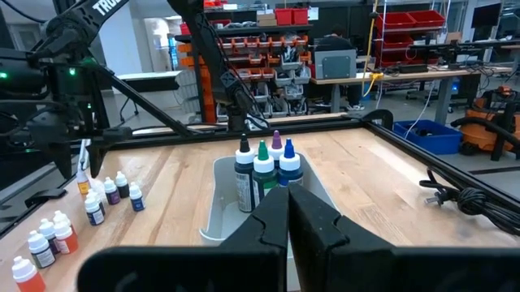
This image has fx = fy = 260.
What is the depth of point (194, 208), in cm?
42.7
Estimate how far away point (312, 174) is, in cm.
34.5
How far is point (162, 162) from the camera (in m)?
0.61
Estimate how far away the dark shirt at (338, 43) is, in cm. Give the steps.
Actual span ≈ 29.6 cm
Endpoints: (318, 43), (350, 43)
Span in the image = 350 - 318 = 32 px
Depth = focal length × actual span / span in the image = 260 × 29.6 / 32 = 240.5 cm
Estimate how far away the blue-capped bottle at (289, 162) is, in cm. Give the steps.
Actual span ≈ 2.7 cm
Endpoints: (279, 162), (300, 162)
Span in the image = 300 - 279 = 21 px
Depth = focal length × actual span / span in the image = 260 × 2.7 / 21 = 33.4 cm
